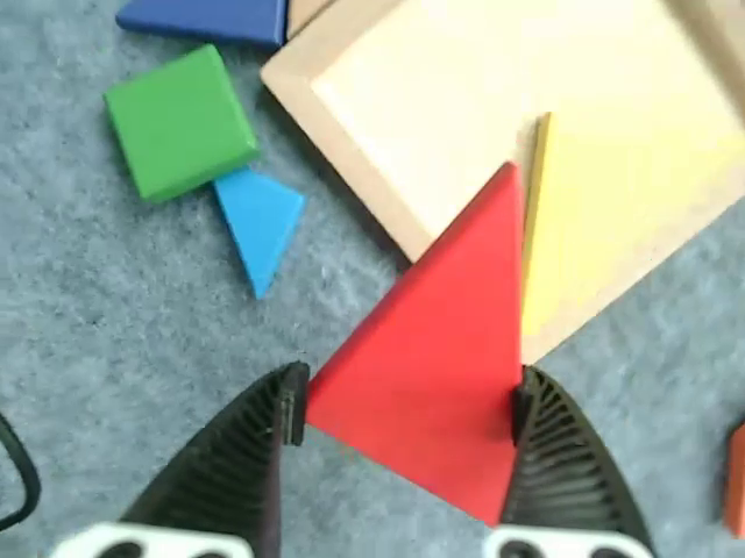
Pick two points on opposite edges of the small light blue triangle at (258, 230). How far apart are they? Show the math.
True span ≈ 2.1 cm
Edge pixels: (234, 240), (301, 213)
Span in pixels = √((301 − 234)² + (240 − 213)²) = 72 px
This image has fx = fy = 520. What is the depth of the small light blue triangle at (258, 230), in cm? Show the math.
Depth = focal length × true span / span in pixels = 520 × 2.1 / 72 = 15.2 cm
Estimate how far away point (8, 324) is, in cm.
16.5
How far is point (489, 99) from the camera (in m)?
0.160
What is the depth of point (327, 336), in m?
0.171
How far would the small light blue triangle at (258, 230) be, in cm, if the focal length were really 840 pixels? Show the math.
Depth = focal length × true span / span in pixels = 840 × 2.1 / 72 = 24.5 cm
